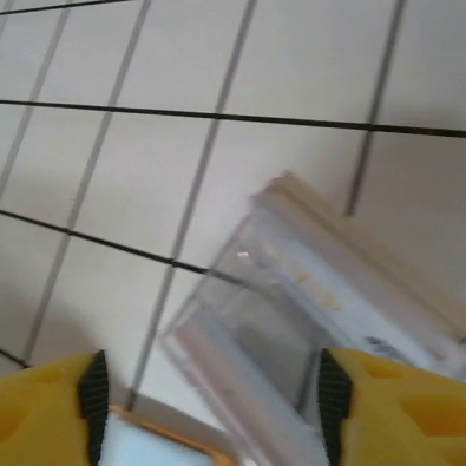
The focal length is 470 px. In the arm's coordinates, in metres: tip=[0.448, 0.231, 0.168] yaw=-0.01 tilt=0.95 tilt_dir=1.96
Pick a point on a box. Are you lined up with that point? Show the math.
Box: pixel (321, 304)
Going straight down, the gripper lands at: (371, 383)
Error right in the image ≈ -0.004 m
Error up in the image ≈ 0.028 m
Image right, in the arm's axes = (cos(yaw), sin(yaw)) = (cos(-0.01), sin(-0.01)) = (1.000, -0.010)
Image up, in the arm's axes = (-sin(yaw), cos(yaw)) = (0.010, 1.000)
Move = error right · image right + error up · image up = -0.004 · (1.000, -0.010) + 0.028 · (0.010, 1.000) = (-0.004, 0.028) m
New position = tip + move = (0.448, 0.231) + (-0.004, 0.028) = (0.444, 0.259) m
Distance to move = √((-0.004)² + 0.028²) = 0.028 m
Lined up (within 0.02 m)? 0.028 ≥ 0.02, so no
